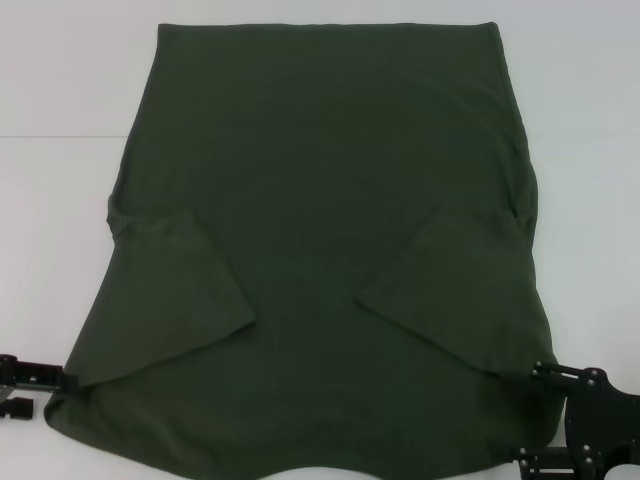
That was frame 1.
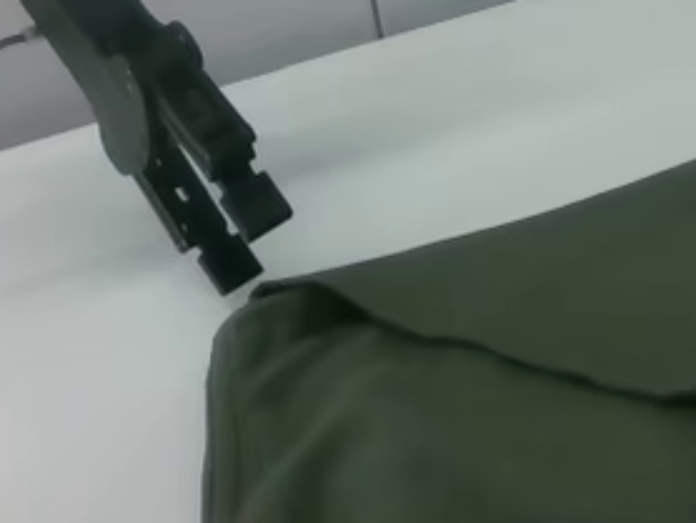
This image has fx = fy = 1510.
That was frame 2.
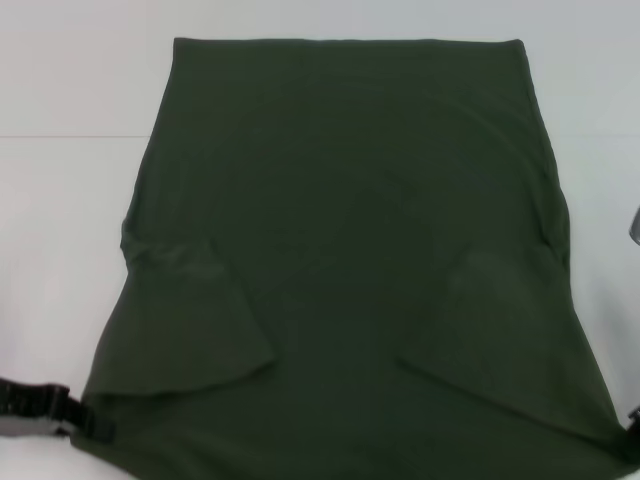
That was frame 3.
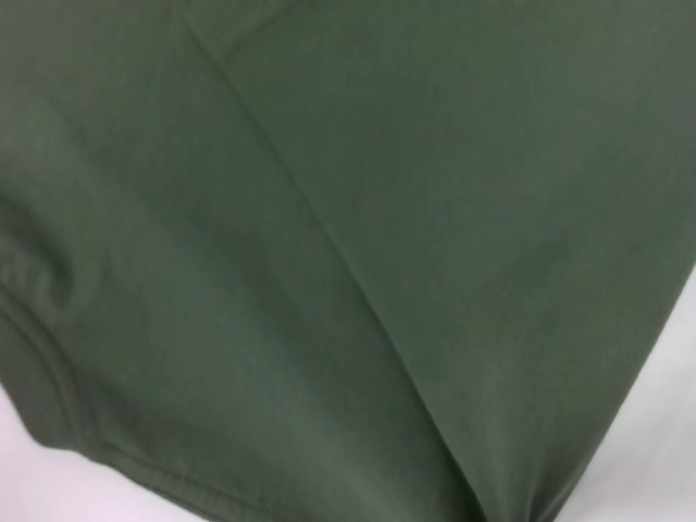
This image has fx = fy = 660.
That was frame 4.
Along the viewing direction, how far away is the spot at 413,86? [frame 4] 0.235 m.
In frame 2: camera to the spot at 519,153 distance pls 0.676 m.
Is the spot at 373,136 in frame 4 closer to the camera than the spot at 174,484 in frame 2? Yep.
